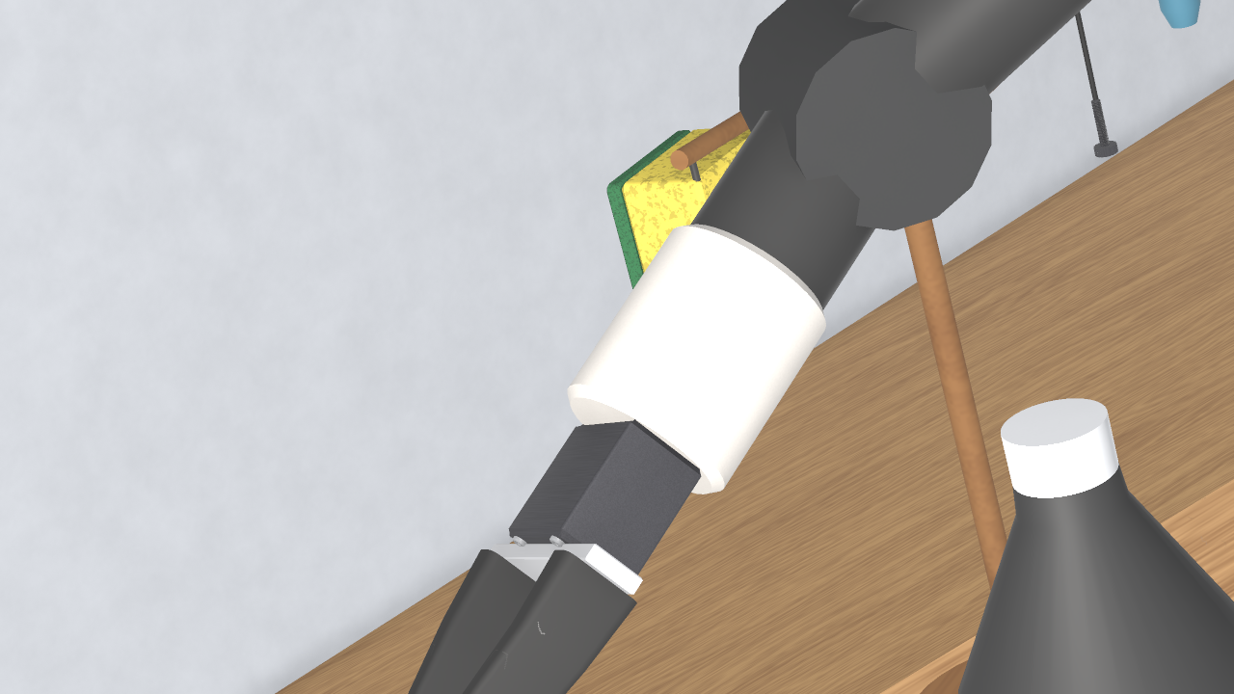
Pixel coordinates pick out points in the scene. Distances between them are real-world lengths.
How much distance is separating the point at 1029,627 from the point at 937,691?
0.516 m

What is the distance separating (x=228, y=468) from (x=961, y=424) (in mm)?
2470

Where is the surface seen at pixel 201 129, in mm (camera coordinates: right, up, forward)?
(-469, 245, 3657)

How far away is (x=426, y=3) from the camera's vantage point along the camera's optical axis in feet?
12.682

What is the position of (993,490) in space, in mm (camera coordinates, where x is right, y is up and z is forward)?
(156, -59, 1343)

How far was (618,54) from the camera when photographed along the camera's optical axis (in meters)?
4.087

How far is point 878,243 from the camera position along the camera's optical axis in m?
4.452

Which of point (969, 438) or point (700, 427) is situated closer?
point (700, 427)

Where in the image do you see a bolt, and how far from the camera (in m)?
(1104, 145), 1.329 m

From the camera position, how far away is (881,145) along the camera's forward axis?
104.3 cm

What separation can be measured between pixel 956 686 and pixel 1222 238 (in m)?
3.053

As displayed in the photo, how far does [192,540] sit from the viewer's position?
3.700m

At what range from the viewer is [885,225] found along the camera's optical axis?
41.41 inches

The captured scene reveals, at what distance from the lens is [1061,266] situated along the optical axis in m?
4.428

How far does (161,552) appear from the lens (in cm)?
367.2

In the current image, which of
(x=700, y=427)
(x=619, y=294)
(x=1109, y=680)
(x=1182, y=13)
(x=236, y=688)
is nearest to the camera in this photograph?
(x=1109, y=680)

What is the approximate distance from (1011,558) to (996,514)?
1.449ft

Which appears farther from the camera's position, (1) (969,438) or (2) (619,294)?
(2) (619,294)
